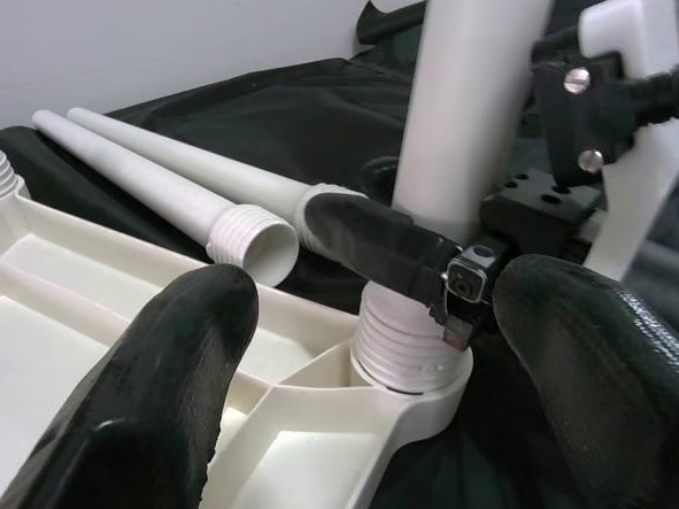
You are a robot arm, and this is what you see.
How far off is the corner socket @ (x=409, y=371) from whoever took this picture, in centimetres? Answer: 18.9
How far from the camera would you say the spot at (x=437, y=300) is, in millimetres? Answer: 138
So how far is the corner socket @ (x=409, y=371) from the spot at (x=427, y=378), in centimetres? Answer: 0.9
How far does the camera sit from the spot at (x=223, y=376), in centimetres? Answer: 8.1
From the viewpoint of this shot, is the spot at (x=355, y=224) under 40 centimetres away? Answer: yes
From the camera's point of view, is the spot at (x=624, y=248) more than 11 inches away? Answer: no
